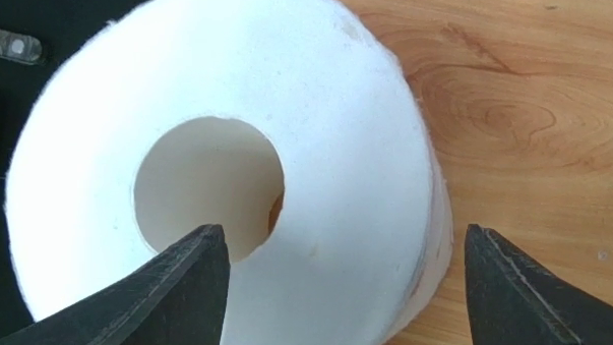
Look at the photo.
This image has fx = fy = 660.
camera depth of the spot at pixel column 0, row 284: 28.7 centimetres.
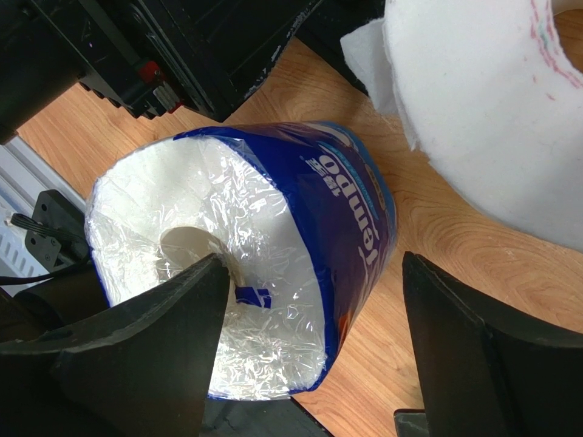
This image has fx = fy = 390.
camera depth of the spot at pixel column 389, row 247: 19.9 centimetres.
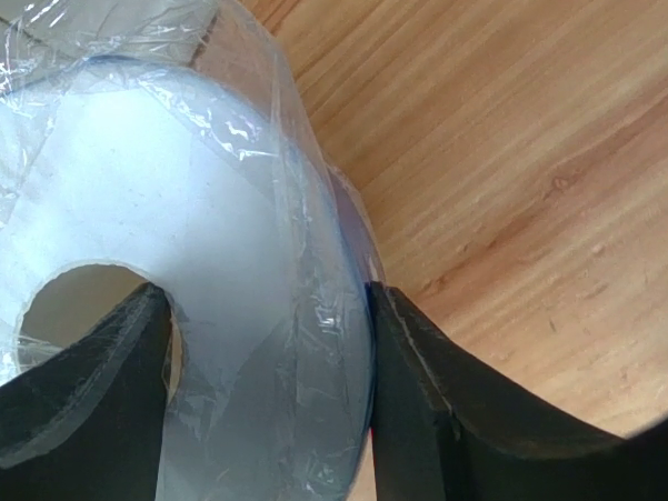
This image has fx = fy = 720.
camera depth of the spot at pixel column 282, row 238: 13.1 centimetres.
